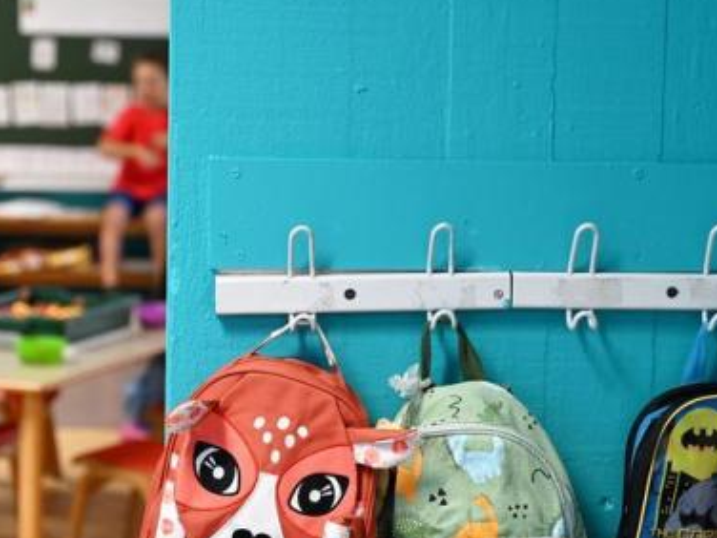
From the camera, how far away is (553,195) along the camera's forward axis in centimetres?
195

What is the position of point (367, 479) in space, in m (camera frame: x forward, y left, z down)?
(1.80, -0.01, 0.25)

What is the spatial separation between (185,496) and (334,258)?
358 millimetres

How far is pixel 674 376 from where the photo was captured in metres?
1.99

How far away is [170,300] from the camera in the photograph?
1.94 metres

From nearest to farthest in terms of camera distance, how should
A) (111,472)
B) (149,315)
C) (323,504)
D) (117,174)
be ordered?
(323,504) < (111,472) < (149,315) < (117,174)

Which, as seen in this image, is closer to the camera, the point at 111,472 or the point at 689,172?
the point at 689,172

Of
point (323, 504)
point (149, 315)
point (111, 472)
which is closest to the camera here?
point (323, 504)

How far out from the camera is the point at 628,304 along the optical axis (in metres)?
1.96

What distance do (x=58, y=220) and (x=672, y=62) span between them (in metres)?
5.66

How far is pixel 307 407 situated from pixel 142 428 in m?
3.06

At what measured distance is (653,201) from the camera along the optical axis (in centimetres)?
196

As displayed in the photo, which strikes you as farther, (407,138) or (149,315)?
(149,315)

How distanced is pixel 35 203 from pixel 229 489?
235 inches

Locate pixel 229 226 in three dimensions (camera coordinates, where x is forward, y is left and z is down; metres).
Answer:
(1.92, 0.16, -0.05)

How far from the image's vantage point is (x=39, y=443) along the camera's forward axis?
3.63 m

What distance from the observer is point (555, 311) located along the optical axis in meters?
1.97

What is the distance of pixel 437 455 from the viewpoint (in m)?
1.83

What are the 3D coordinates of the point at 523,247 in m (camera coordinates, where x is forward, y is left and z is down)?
(1.95, -0.21, -0.03)

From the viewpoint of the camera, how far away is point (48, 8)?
25.2 ft

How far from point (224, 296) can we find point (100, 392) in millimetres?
4204

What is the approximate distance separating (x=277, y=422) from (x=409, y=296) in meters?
0.24

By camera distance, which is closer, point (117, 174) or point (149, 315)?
point (149, 315)
